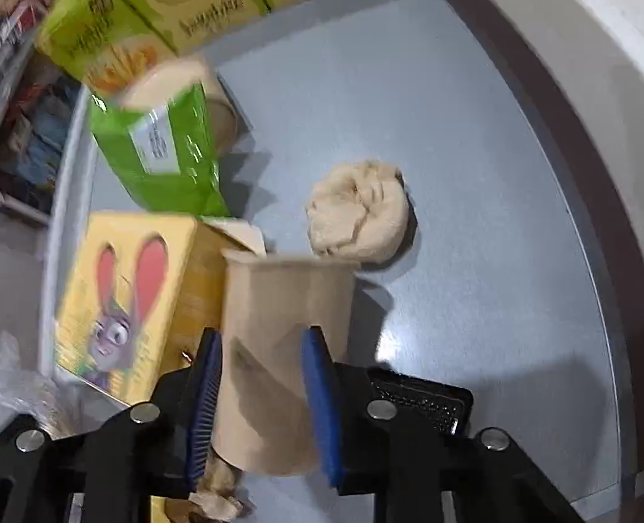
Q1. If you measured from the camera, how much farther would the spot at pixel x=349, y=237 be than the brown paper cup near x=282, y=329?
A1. about 3.6 cm

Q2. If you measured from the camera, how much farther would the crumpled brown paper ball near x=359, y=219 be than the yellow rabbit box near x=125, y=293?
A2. about 2.8 cm

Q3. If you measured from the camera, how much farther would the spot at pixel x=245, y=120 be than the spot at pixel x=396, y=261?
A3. about 6.4 cm

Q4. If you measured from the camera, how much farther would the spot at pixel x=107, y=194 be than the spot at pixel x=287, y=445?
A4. about 14.8 cm

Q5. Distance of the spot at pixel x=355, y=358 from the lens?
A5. about 18.6 cm

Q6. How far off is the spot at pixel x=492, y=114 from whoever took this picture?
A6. about 19.9 cm

